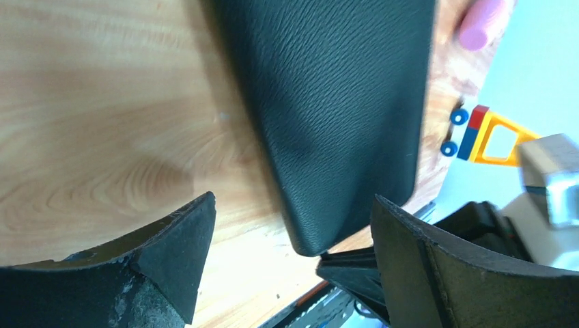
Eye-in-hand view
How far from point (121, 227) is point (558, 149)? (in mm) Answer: 230 millimetres
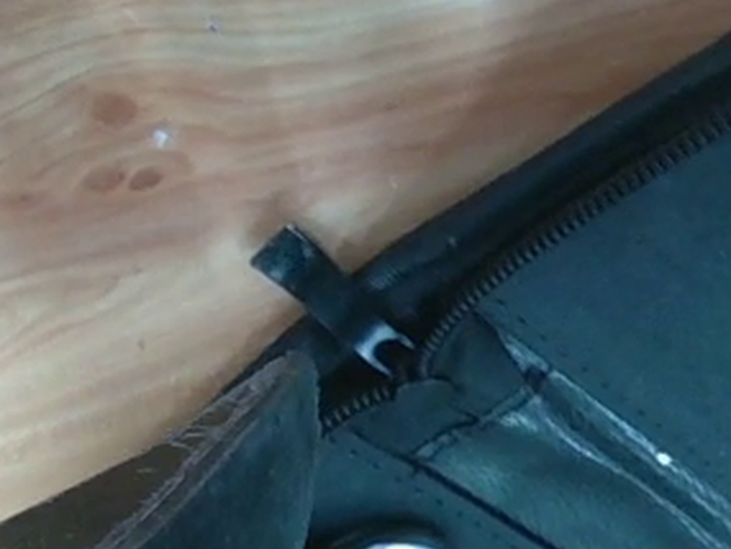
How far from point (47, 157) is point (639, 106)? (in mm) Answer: 81 millimetres
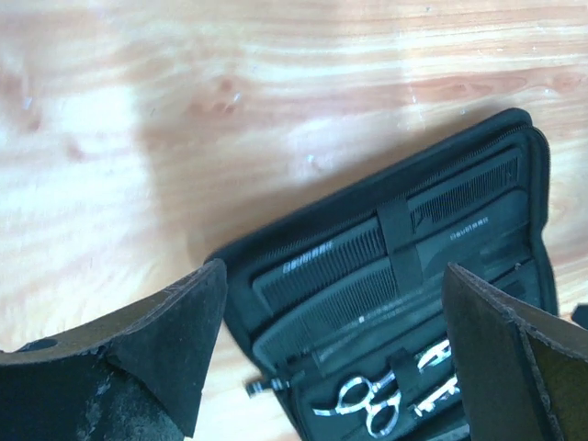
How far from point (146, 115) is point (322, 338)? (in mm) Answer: 161 millimetres
